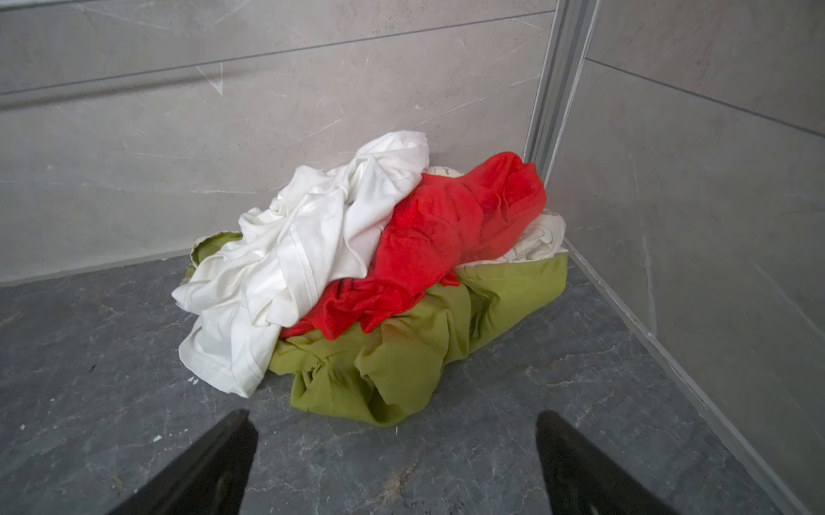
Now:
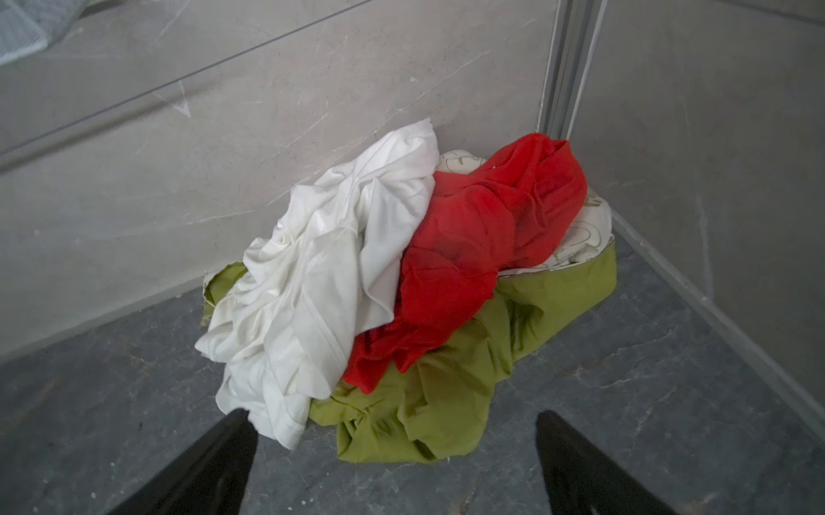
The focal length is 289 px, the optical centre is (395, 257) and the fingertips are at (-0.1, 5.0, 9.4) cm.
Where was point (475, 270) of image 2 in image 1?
[444, 245]
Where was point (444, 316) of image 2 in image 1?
[413, 278]
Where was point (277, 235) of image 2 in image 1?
[275, 205]
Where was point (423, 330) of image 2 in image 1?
[391, 291]
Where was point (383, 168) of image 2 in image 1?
[379, 153]
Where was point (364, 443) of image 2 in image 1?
[318, 390]
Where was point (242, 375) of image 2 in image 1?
[213, 319]
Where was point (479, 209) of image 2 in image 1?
[455, 199]
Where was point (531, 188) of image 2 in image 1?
[500, 191]
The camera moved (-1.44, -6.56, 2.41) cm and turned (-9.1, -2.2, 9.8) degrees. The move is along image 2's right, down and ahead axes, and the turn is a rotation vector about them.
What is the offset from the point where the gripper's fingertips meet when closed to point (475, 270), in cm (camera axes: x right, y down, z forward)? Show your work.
Match in image 1: (444, 245)
Lens distortion: small
Corrected for the turn = (444, 245) rotated by (9.1, 2.2, -9.8) degrees = (450, 189)
Disparity in y = 189 - 270 = -81 px
Pixels from centre = 189 - 257 = -68 px
Depth = (focal length * move down - pixels from centre * move ahead) / disparity = (289 * (-6.56) - (-68) * 2.41) / (-81) = (-1895.84 - (-163.88)) / (-81) = -1731.96 / (-81) = 21.4 cm
Right of the camera = (x - centre x) * depth / focal length = (475 - 395) * 21.4 / 289 = 5.9 cm
Down from the camera = (y - centre y) * depth / focal length = (270 - 257) * 21.4 / 289 = 1.0 cm
From the fingertips = (right, down, depth) - fingertips = (5.9, 1.0, 21.4) - (-0.1, 5.0, 9.4) = (6.0, -4.0, 12.0) cm
Between the fingers? no
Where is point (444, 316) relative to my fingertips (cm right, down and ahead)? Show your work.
Match in image 1: (413, 278)
Lens distortion: small
Corrected for the turn = (413, 278) rotated by (9.1, 2.2, -9.8) degrees = (424, 228)
Disparity in y = 228 - 316 = -88 px
Pixels from centre = 228 - 257 = -29 px
Depth = (focal length * move down - pixels from centre * move ahead) / disparity = (289 * (-6.56) - (-29) * 2.41) / (-88) = (-1895.84 - (-69.89)) / (-88) = -1825.95 / (-88) = 20.7 cm
Right of the camera: about 3.5 cm
Down from the camera: about 4.0 cm
From the fingertips = (right, down, depth) - fingertips = (3.5, 4.0, 20.7) - (-0.1, 5.0, 9.4) = (3.6, -1.0, 11.3) cm
Between the fingers? no
